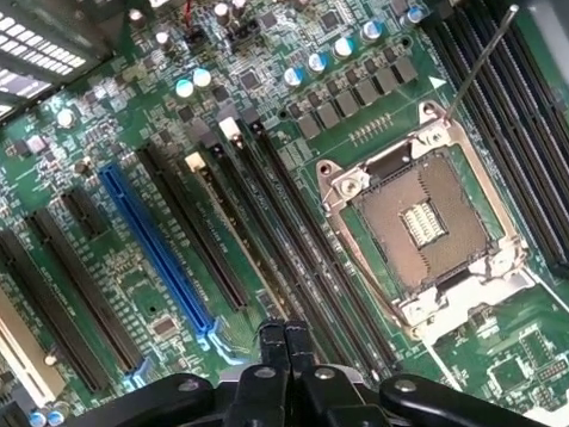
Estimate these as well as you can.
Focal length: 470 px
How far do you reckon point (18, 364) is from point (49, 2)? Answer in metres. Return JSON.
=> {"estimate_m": 0.159}
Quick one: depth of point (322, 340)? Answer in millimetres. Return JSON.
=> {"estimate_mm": 234}
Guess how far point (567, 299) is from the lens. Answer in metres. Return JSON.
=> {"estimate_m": 0.243}
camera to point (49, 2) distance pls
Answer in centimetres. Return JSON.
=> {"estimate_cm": 14.8}
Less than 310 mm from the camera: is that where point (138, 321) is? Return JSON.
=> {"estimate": true}
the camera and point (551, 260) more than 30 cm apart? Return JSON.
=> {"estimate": false}
